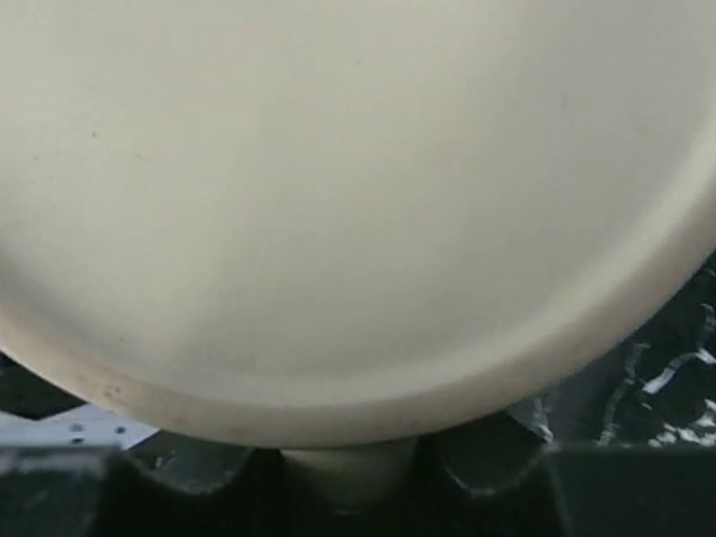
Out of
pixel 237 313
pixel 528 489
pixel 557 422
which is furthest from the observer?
pixel 557 422

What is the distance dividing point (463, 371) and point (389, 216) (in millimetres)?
19

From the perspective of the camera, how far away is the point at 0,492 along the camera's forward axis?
0.03m

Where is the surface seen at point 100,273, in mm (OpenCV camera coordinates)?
(-29, 1, 78)

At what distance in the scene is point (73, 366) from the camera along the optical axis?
7.6 centimetres

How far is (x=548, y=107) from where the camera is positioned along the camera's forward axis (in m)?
0.08

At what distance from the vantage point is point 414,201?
0.263ft

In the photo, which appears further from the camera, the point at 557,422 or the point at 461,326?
the point at 557,422

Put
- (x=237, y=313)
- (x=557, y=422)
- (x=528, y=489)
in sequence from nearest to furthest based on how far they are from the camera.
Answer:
(x=528, y=489), (x=237, y=313), (x=557, y=422)

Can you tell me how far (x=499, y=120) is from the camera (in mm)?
81

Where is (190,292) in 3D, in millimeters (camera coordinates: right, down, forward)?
(-18, 3, 78)

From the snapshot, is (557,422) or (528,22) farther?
(557,422)

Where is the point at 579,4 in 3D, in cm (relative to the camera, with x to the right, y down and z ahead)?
(2.6, -3.1, 8.1)

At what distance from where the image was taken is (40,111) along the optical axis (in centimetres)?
7.9

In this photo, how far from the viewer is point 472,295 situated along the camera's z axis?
3.11 inches

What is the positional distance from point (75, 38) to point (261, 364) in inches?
1.68

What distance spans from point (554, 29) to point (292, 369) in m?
0.05

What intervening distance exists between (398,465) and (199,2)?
0.06 m

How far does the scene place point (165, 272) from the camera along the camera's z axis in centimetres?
7.8

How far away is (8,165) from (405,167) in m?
0.04

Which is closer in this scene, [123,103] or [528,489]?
[528,489]

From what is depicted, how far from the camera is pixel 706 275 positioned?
391mm

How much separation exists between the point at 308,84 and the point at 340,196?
0.01 m
